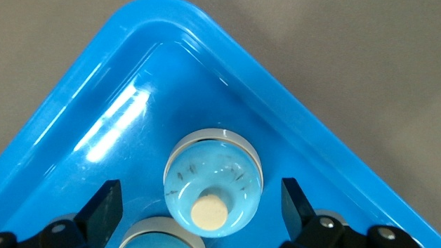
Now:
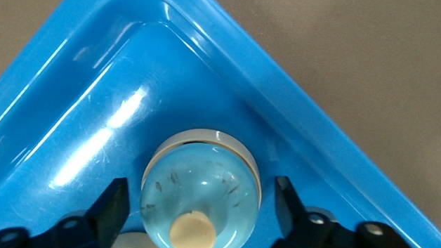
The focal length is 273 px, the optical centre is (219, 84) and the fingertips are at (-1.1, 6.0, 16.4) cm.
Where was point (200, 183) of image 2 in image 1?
[213, 172]
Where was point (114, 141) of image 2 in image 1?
[139, 141]
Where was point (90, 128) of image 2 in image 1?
[119, 131]
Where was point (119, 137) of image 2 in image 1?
[143, 137]
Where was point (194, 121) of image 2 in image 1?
[206, 122]
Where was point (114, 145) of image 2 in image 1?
[139, 144]
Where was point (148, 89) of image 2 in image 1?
[165, 96]
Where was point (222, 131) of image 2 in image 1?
[228, 129]
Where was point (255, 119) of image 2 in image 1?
[256, 118]
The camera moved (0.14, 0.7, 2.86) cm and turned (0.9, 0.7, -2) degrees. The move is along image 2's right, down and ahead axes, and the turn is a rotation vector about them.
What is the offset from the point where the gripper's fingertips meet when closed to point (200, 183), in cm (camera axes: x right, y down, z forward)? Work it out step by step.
Match in image 1: (213, 172)
Lens distortion: small
With the camera's turn undone = (213, 172) rotated by (-0.9, -0.7, 2) degrees = (206, 176)
Shift in y = 176 − 183 = -7 px, too small to triangulate
Estimated depth ≈ 11.5 cm
Right of the camera = (x − centre x) × depth ÷ focal length = (200 − 219) × 11.5 ÷ 273 = -0.8 cm
Down from the camera = (y − centre y) × depth ÷ focal length = (183 − 84) × 11.5 ÷ 273 = 4.2 cm
Offset = (right, down, depth) − fingertips = (-0.8, 4.2, 11.5) − (-1.1, 6.0, 16.4) = (0.3, -1.8, -4.9) cm
Between the fingers? no
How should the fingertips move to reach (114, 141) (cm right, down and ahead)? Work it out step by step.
Match in image 1: (139, 141)
Lens distortion: small
With the camera's turn undone = (139, 141) rotated by (-0.9, -0.7, 2) degrees = (133, 143)
Shift in x = 133 − 114 = 19 px
Pixels from centre = 133 − 219 = -86 px
Depth = (focal length × move right − pixels from centre × move ahead) ÷ shift = (273 × 0.14 − (-86) × 2.86) ÷ 19 = (38.22 − (-245.96)) ÷ 19 = 284.18 ÷ 19 = 15.0 cm
Right of the camera = (x − centre x) × depth ÷ focal length = (114 − 219) × 15.0 ÷ 273 = -5.8 cm
Down from the camera = (y − centre y) × depth ÷ focal length = (141 − 84) × 15.0 ÷ 273 = 3.1 cm
Offset = (right, down, depth) − fingertips = (-5.8, 3.1, 15.0) − (-1.1, 6.0, 16.4) = (-4.7, -2.9, -1.4) cm
Between the fingers? no
